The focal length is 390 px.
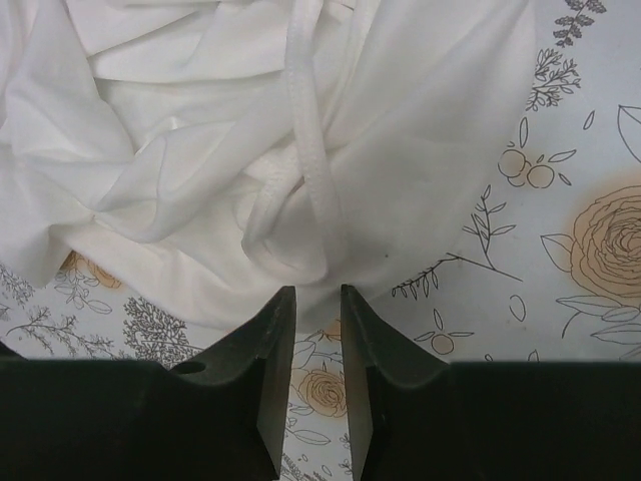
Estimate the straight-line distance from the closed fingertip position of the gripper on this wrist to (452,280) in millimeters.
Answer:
54

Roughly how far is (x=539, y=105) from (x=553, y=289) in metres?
0.065

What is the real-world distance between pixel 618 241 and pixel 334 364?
0.407 feet

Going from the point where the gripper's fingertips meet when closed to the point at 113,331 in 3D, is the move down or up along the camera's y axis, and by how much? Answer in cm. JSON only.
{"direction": "down", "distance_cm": 3.5}

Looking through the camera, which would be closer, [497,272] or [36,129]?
[497,272]

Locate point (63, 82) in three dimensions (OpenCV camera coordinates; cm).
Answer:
(-11.1, -7.0, 16.8)

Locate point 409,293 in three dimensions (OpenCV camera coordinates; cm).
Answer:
(3.7, 2.0, 16.4)

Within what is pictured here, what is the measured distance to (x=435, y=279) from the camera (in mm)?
158

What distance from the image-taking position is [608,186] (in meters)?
0.128

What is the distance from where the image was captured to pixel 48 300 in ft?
0.854

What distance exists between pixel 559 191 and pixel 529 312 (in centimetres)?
4.6

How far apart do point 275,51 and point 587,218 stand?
12.5cm

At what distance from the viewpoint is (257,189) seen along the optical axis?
0.139 meters

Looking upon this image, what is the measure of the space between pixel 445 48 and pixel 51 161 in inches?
6.45

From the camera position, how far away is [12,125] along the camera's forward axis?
173mm

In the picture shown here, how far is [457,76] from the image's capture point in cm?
11.0

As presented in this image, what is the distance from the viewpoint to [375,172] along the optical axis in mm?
120

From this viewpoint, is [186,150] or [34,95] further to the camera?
[34,95]

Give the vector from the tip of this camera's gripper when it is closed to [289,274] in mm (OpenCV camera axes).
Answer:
(-12, -7, 17)

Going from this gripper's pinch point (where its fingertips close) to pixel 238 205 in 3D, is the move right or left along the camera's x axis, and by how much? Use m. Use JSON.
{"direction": "left", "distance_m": 0.030}

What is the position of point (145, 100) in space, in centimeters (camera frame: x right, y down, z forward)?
(-8.4, -6.9, 18.7)

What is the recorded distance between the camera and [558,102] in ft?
0.416

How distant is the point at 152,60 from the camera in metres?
0.172

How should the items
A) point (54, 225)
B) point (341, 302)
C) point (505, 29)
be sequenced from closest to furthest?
point (505, 29)
point (341, 302)
point (54, 225)

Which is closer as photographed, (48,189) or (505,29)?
(505,29)

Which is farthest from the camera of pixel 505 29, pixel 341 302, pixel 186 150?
pixel 341 302

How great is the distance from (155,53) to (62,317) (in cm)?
18.7
